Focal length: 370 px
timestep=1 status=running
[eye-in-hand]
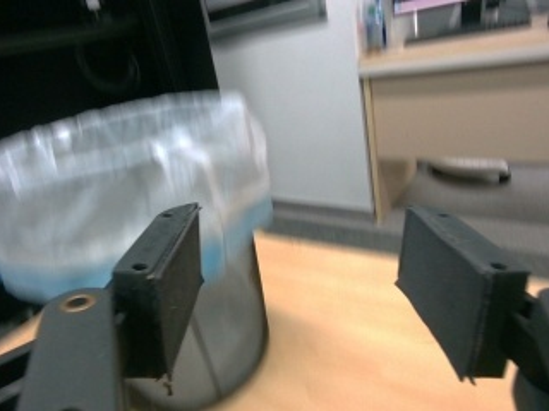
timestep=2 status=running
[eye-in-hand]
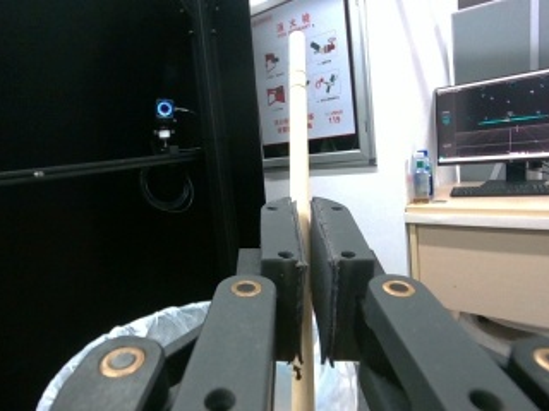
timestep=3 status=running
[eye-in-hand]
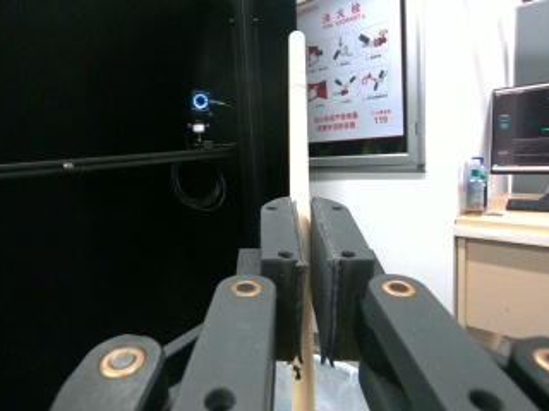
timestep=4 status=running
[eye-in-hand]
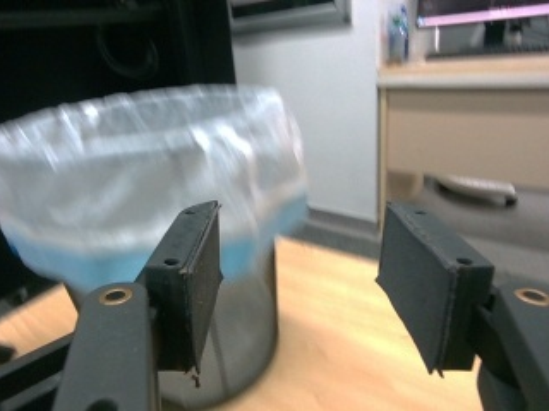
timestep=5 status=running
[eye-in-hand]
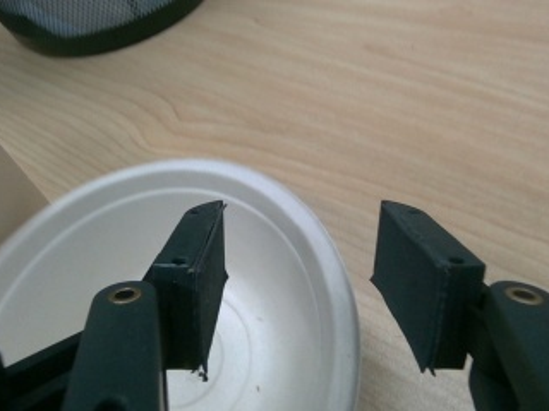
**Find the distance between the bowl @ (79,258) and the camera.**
0.5 ft.

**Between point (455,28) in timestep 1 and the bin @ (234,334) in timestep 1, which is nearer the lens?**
The bin @ (234,334) in timestep 1.

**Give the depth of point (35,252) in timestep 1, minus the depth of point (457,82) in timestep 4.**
-3.4 ft.

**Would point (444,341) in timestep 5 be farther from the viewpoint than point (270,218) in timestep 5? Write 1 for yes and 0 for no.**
0

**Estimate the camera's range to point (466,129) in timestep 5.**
0.6 ft.

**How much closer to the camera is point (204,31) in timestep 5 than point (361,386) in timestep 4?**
0.3 ft.

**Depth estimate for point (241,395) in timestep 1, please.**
1.2 ft.

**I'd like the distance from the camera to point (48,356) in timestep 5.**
0.2 ft.

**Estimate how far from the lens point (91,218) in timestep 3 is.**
4.0 ft.

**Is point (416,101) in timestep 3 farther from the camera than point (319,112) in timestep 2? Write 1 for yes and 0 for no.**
0

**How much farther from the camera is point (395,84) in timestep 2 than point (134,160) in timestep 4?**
3.8 ft.

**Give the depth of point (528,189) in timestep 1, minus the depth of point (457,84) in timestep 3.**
1.3 ft.

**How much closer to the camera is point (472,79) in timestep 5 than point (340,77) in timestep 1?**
4.2 ft.

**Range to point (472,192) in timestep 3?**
4.4 ft.

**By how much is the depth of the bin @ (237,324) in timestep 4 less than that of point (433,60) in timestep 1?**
3.1 ft.

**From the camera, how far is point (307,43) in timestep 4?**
5.0 ft.

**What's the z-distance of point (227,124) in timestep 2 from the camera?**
5.2 ft.

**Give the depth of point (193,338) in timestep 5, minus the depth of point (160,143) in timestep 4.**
-0.5 ft.

